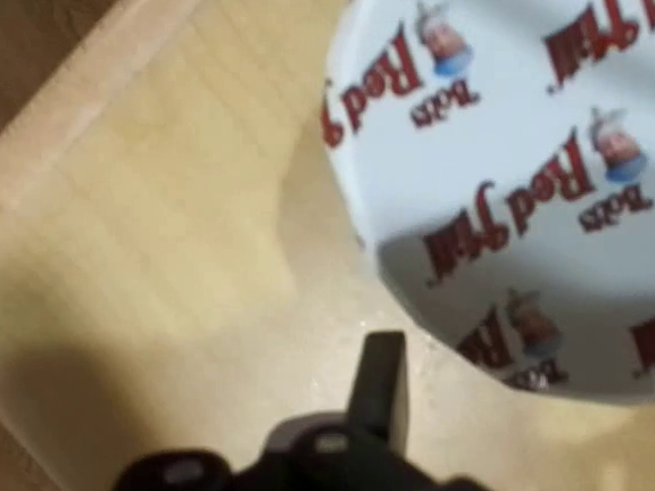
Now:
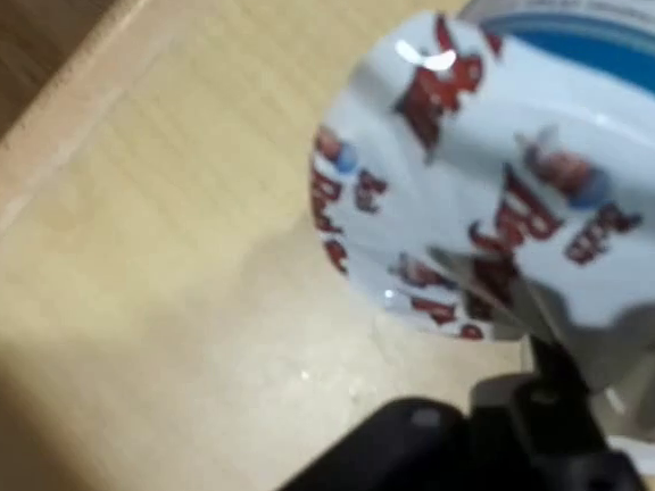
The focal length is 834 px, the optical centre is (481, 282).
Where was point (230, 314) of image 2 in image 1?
[307, 241]
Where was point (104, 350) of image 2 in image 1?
[170, 274]
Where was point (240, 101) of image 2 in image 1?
[336, 4]
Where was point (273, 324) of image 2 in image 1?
[353, 254]
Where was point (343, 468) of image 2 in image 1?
on the gripper
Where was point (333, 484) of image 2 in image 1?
on the gripper
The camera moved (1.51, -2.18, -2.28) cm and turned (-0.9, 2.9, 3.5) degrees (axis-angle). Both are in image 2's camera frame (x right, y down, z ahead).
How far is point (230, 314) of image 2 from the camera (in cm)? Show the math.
Same point in image 1: (307, 241)
Lens distortion: small
Corrected for the turn = (307, 241) rotated by (0.9, -2.9, -3.5) degrees = (260, 239)
Shift in y = 239 - 314 = -75 px
Pixels from centre = 239 - 282 = -43 px
Depth = (focal length * move down - pixels from centre * move ahead) / shift = (834 * (-2.18) - (-43) * (-2.28)) / (-75) = (-1818.12 - 98.04) / (-75) = -1916.16 / (-75) = 25.5 cm
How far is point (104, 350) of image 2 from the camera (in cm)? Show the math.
Same point in image 1: (170, 274)
Lens distortion: small
Corrected for the turn = (170, 274) rotated by (0.9, -2.9, -3.5) degrees = (121, 281)
Shift in y = 281 - 350 = -69 px
Pixels from centre = 281 - 282 = -1 px
Depth = (focal length * move down - pixels from centre * move ahead) / shift = (834 * (-2.18) - (-1) * (-2.28)) / (-69) = (-1818.12 - 2.28) / (-69) = -1820.4 / (-69) = 26.4 cm
